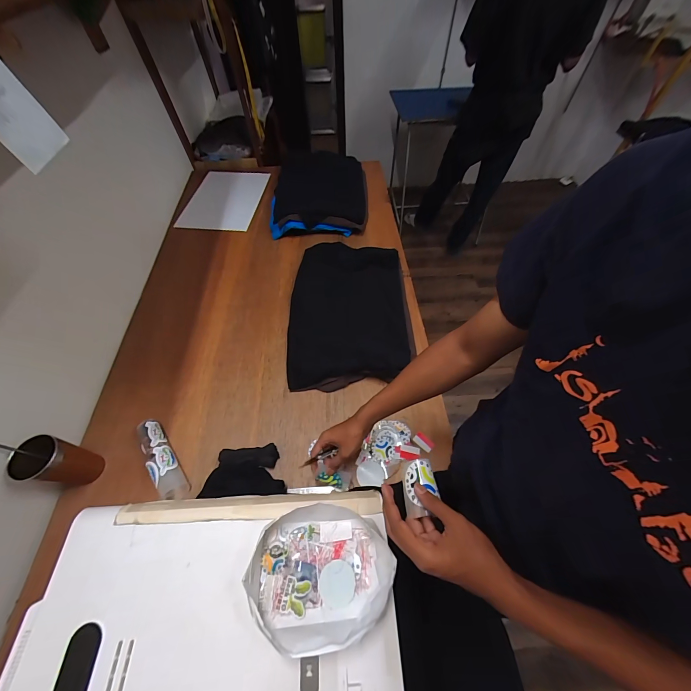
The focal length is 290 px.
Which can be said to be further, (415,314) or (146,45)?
(146,45)

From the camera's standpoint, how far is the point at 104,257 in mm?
932

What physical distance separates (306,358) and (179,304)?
0.473 m

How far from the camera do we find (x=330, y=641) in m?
0.362

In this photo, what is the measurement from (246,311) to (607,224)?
0.872 meters

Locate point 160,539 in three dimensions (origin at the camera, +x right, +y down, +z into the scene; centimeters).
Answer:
(-28.9, 30.3, 45.4)

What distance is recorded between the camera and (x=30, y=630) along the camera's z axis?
0.406m

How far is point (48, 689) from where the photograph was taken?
37.1 centimetres

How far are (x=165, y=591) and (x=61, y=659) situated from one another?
13.3 centimetres

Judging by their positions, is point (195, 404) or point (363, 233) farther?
point (363, 233)

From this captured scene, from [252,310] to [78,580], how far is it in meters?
0.686

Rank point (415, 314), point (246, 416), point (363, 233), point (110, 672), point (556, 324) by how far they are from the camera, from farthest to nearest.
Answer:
point (363, 233), point (415, 314), point (246, 416), point (110, 672), point (556, 324)

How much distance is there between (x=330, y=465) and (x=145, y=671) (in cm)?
36.1

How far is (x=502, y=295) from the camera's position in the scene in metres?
0.352

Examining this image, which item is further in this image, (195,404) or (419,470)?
(195,404)

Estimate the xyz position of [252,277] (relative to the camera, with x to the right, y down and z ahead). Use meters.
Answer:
(-0.318, -0.232, 0.996)

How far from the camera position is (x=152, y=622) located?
0.405 m

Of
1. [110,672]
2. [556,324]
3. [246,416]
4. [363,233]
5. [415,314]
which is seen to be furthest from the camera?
[363,233]

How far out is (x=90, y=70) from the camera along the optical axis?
0.918 m

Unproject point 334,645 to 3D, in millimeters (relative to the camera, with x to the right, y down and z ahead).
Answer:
(-13, 370, 359)

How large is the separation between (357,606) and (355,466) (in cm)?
27.8

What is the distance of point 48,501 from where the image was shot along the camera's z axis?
621 millimetres

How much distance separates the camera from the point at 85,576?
425mm
